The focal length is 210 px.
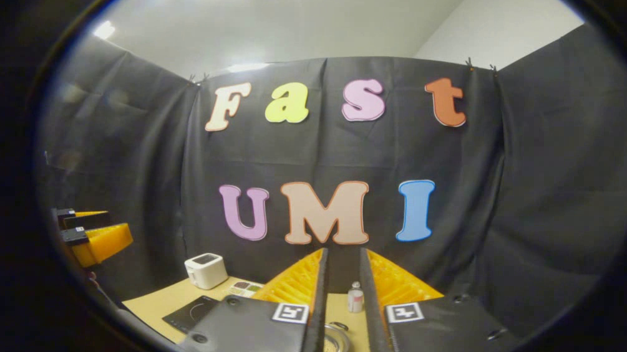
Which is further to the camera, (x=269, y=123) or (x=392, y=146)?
(x=269, y=123)

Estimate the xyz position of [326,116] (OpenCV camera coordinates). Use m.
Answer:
(0.054, -0.303, 0.865)

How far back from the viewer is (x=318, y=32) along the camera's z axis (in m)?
1.694

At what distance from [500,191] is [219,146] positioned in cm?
138.7

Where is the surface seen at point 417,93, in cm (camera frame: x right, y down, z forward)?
(48.1, -44.7, 77.6)

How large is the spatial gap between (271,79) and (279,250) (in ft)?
3.196

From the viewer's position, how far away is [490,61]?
2.447 feet

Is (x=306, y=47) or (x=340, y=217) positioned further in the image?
(x=306, y=47)

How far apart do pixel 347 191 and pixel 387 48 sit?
2.432 m

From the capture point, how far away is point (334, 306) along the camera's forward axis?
2.329 feet

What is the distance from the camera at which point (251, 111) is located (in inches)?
36.72

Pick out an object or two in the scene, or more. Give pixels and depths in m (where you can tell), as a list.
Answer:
- cooktop [192, 311]
- pot [335, 346]
- white appliance [207, 271]: 0.738 m
- small bottle [354, 298]: 0.618 m

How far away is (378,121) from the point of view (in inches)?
31.62

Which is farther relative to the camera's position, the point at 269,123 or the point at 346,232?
the point at 269,123

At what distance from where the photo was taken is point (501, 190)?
594 millimetres

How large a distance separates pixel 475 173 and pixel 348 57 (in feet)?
3.080

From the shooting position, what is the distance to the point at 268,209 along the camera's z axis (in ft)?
2.859

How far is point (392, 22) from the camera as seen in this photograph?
4.831ft
